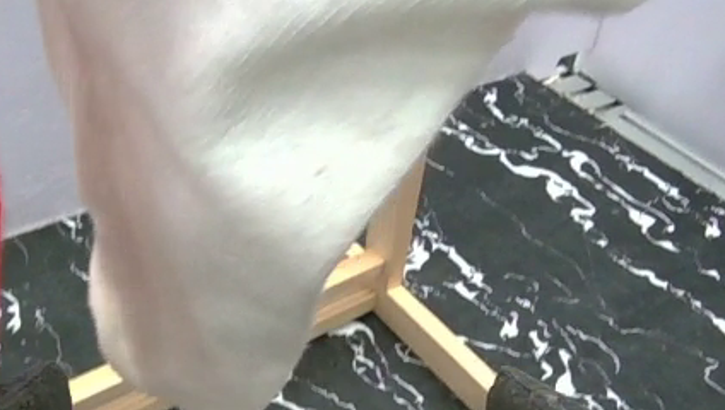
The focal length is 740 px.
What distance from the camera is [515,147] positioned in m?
0.610

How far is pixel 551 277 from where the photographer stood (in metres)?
0.494

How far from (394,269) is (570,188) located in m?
0.203

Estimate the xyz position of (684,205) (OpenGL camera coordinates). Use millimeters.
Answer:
(234, -2, -568)

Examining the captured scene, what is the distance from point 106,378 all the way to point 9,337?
10.7cm

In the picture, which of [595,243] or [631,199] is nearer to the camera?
[595,243]

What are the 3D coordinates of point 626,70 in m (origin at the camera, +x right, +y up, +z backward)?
(0.239, 0.120, -0.719)

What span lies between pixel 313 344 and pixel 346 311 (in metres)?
0.027

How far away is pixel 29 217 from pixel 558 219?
0.366 meters

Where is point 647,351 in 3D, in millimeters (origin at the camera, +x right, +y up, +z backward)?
(169, -88, -450)

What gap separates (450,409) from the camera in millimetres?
401

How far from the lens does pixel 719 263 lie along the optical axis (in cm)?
52.0

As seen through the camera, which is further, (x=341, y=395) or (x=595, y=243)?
(x=595, y=243)

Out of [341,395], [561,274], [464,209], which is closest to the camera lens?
[341,395]

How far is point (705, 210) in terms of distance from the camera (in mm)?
565

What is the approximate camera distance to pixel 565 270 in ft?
1.637

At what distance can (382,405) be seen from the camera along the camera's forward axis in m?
0.398

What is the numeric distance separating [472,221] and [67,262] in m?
0.277

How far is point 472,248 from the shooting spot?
509mm

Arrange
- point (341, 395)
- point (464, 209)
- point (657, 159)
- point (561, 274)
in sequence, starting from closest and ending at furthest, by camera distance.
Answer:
point (341, 395), point (561, 274), point (464, 209), point (657, 159)

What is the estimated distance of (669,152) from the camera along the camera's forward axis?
0.646 m

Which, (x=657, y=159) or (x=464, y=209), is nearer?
(x=464, y=209)

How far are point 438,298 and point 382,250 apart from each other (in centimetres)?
6.6
